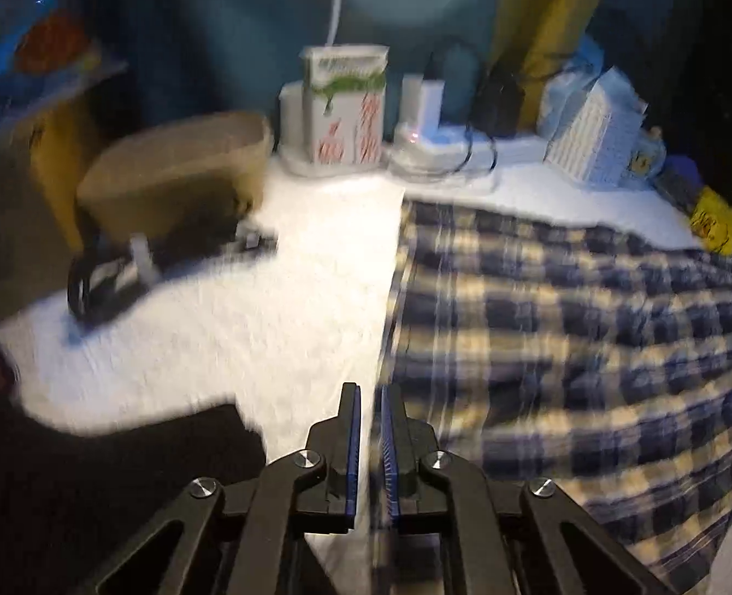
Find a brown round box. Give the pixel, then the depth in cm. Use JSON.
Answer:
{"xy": [182, 171], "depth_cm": 19.7}

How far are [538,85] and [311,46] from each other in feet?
0.86

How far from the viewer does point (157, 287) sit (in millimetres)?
192

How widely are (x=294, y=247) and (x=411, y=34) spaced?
23.6 cm

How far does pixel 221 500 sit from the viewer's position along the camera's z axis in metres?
0.06

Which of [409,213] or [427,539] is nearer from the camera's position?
[427,539]

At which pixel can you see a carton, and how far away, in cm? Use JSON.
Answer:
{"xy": [346, 106], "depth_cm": 24.9}

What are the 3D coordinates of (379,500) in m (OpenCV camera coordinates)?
(0.005, 0.082, 0.118)

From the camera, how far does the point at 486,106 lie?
0.31 meters

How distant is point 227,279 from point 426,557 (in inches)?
7.41

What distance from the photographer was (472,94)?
30.5cm

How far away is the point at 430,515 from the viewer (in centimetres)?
6.3

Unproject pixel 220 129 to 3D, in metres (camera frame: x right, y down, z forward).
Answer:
(-0.124, -0.143, 0.240)

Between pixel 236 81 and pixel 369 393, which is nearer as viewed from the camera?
pixel 369 393

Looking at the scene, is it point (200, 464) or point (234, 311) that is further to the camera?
point (234, 311)

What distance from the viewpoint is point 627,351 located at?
16.3 centimetres

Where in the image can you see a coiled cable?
[100,281]

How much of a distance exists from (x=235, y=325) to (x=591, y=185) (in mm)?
405

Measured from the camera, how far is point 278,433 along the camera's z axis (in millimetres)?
138

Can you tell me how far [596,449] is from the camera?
4.95 inches
